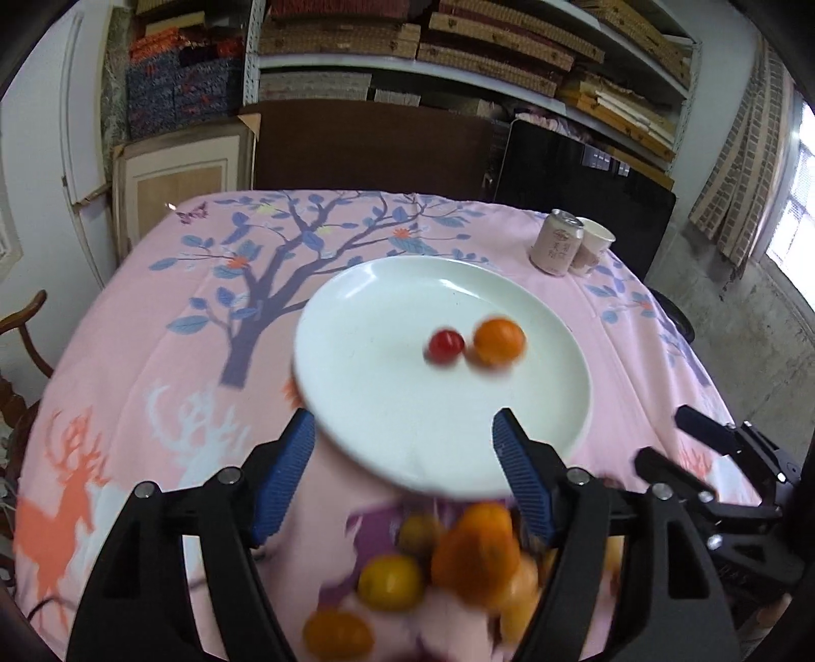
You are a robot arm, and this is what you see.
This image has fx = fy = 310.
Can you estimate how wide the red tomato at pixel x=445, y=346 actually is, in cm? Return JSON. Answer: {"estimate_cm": 3.2}
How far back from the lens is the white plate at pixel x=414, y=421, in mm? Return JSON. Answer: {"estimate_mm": 227}
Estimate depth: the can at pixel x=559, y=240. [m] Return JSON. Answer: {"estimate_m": 0.397}
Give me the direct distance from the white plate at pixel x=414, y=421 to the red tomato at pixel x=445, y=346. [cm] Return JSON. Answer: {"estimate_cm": 7.0}
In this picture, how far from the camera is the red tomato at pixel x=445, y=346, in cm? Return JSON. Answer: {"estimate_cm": 26.0}
